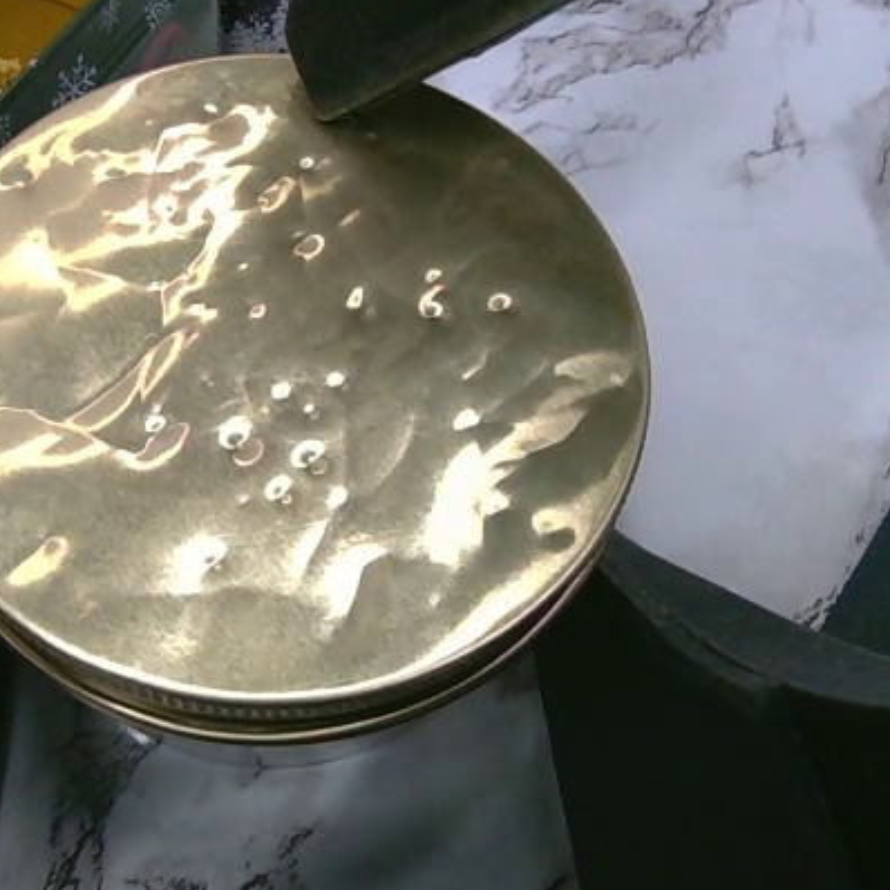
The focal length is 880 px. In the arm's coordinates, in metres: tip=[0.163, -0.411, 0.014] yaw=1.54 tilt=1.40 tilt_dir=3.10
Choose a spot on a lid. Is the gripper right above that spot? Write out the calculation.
Lid: pixel (269, 376)
Going straight down, the gripper lands at: (292, 507)
Error right in the image ≈ -0.005 m
Error up in the image ≈ -0.011 m (measured parallel to the ground, though from here the point appears above the landing spot)
Image right, in the arm's axes = (cos(yaw), sin(yaw)) = (cos(1.54), sin(1.54)) = (0.031, 1.000)
Image up, in the arm's axes = (-sin(yaw), cos(yaw)) = (-1.000, 0.031)
Move = error right · image right + error up · image up = -0.005 · (0.031, 1.000) + (-0.011) · (-1.000, 0.031) = (0.011, -0.005) m
Target = tip + move = (0.163, -0.411) + (0.011, -0.005) = (0.174, -0.416) m
Distance to move = √(0.011² + (-0.005)²) = 0.012 m
Lined up (within 0.02 m)? 0.012 < 0.02, so yes
